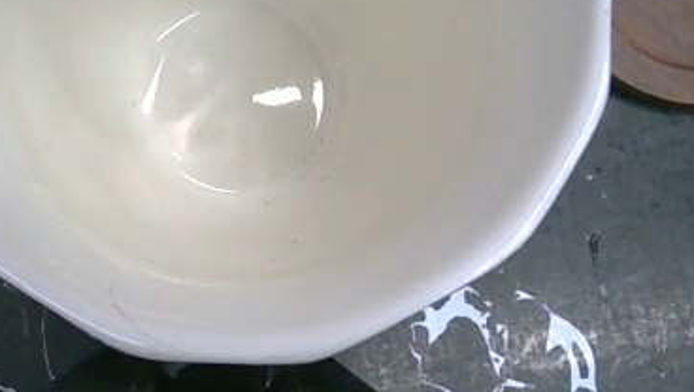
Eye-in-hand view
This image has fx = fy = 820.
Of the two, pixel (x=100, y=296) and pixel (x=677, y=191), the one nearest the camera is pixel (x=100, y=296).
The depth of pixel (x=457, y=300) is 24.3 centimeters.
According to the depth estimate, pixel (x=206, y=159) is 13.0 centimeters from the camera.
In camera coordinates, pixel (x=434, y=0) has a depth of 11.0 centimeters.
